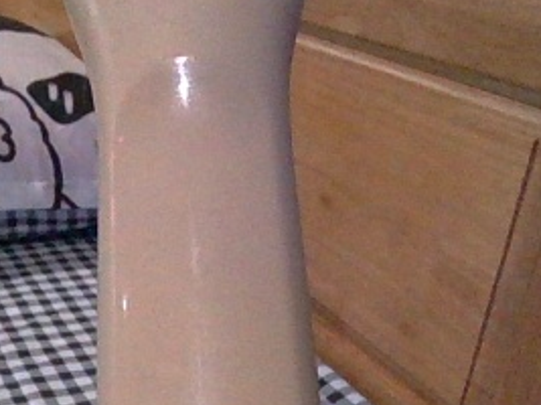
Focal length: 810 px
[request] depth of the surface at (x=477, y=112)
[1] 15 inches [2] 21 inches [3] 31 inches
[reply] [2]
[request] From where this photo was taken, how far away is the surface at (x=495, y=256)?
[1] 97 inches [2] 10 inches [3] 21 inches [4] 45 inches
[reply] [3]
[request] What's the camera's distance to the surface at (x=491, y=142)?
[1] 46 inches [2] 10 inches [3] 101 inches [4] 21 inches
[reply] [4]
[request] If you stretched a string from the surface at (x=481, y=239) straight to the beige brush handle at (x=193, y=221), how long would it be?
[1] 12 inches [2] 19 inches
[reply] [2]
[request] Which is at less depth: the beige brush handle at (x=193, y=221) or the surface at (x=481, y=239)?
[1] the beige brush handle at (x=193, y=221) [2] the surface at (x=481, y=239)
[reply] [1]
